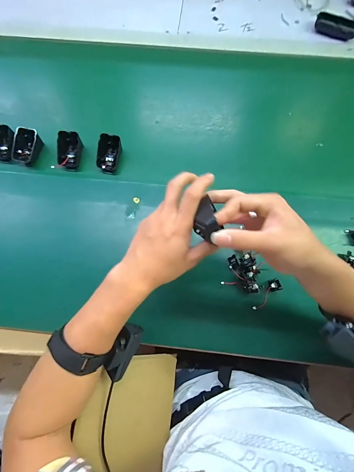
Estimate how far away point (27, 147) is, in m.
0.46
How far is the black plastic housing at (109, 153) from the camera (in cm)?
47.7
